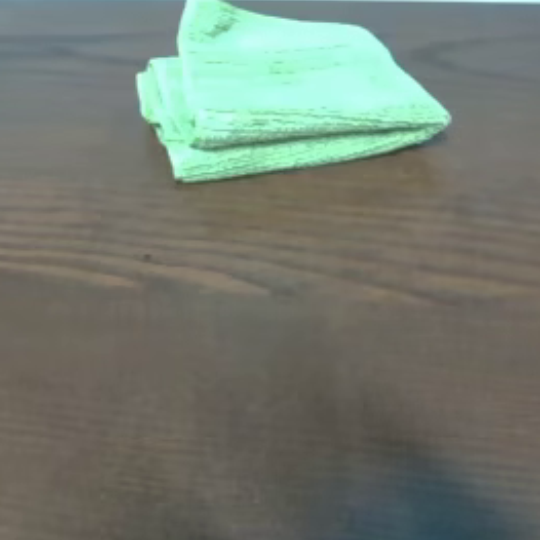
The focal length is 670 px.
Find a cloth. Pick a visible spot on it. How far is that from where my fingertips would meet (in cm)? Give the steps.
Where the fingertips would meet: at (231, 518), depth ~ 9.5 cm
Cloth: at (280, 95), depth ~ 37.3 cm
Forward = object depth - fingertip depth = 37.3 - 9.5 = 27.8 cm
Right of the fingertips ~ 2.5 cm
Down from the fingertips ~ -13.8 cm
Distance = sqrt(forward**2 + right**2 + down**2) = sqrt(27.8**2 + 2.5**2 + (-13.8)**2) = 31.1 cm
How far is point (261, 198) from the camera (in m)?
0.365
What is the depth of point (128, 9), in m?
0.560
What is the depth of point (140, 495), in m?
0.241
